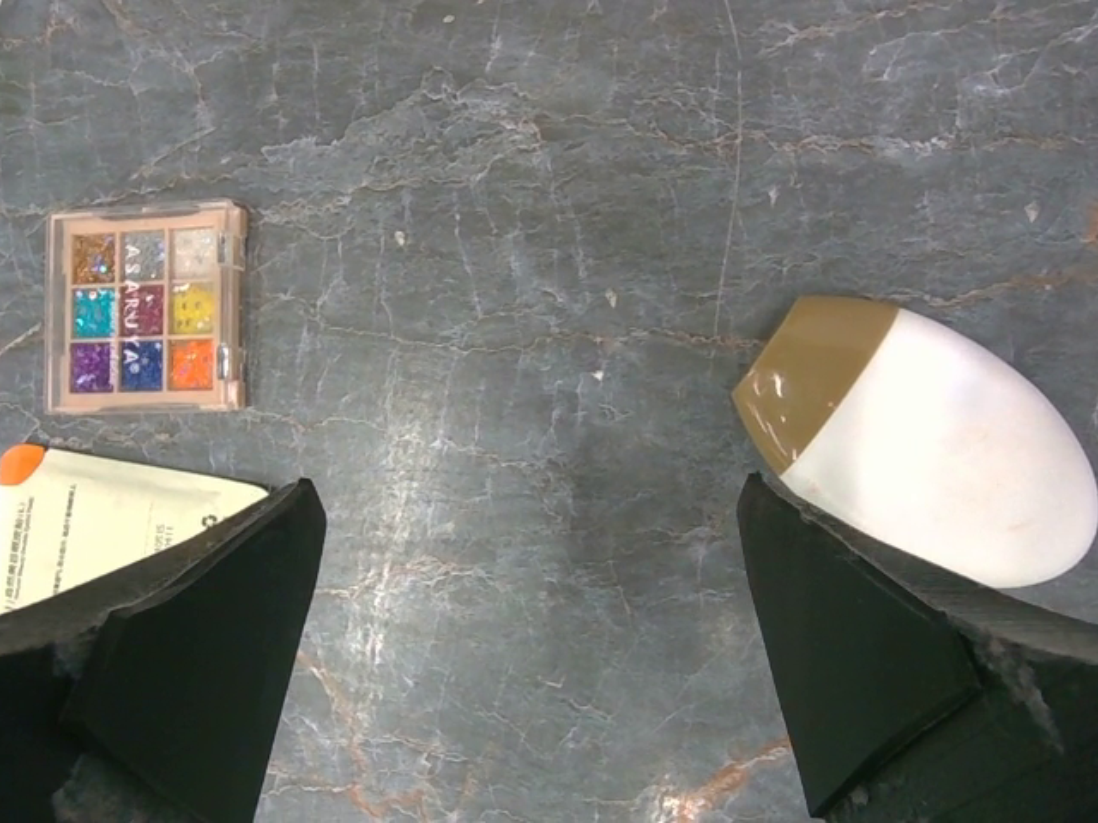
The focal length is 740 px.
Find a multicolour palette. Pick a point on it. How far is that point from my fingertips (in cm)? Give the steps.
Where the fingertips would meet: pixel (528, 497), depth ≈ 15.0 cm
Multicolour palette: pixel (143, 338), depth ≈ 25.4 cm
Forward = object depth − fingertip depth = 25.4 − 15.0 = 10.4 cm
Right of the fingertips ≈ -13.4 cm
Down from the fingertips ≈ -4.3 cm
Straight-line distance = √(forward² + right² + down²) = √(10.4² + (-13.4)² + (-4.3)²) = 17.5 cm
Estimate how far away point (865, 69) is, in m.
0.221
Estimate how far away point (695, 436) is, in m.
0.226
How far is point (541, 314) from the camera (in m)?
0.236
